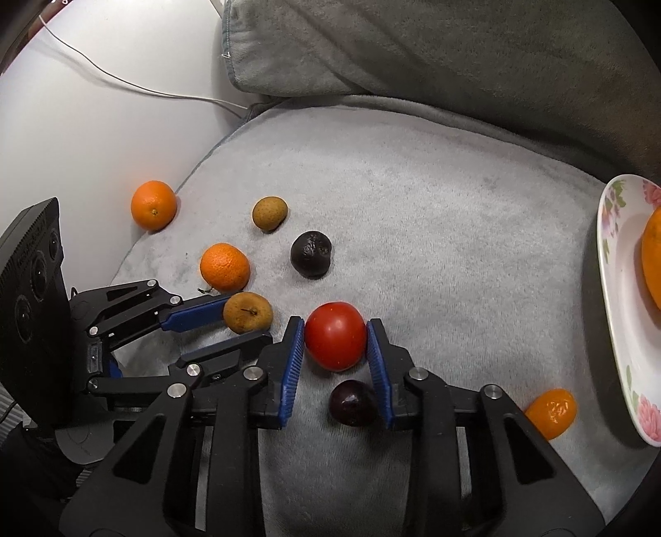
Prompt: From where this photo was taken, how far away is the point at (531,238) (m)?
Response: Around 0.117 m.

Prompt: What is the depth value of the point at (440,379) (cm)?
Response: Around 7.3 cm.

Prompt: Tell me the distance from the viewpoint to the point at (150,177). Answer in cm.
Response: Around 27.9 cm.

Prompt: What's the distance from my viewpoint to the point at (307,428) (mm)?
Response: Around 109 mm.

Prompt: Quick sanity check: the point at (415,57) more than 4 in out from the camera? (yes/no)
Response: Yes.

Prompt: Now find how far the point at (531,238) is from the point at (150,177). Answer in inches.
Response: Around 16.6 in.

